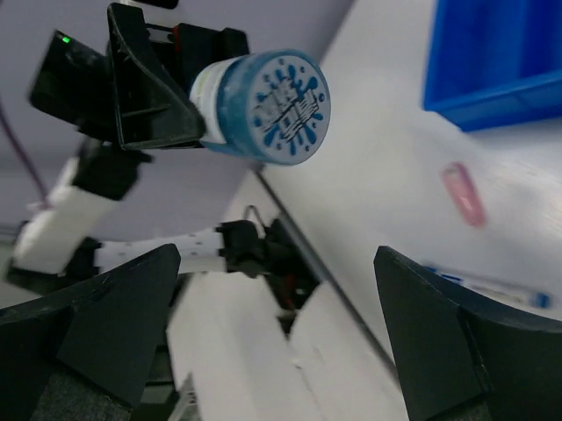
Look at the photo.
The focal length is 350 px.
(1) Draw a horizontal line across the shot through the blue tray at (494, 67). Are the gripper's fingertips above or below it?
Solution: below
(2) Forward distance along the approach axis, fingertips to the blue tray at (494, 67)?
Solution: 32.7 centimetres
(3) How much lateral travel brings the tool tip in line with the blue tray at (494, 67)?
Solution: 26.0 centimetres right
